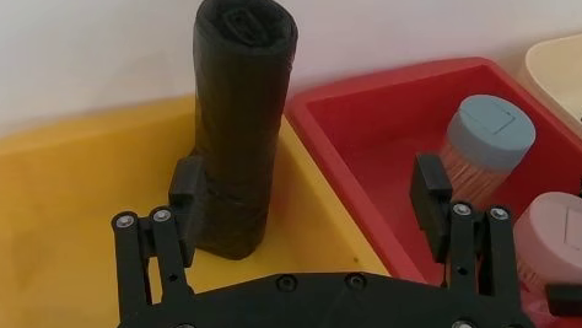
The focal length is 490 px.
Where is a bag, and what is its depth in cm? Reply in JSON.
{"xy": [241, 125], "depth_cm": 22.2}
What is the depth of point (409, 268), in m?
0.243
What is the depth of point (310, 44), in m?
0.319
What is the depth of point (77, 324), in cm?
26.4
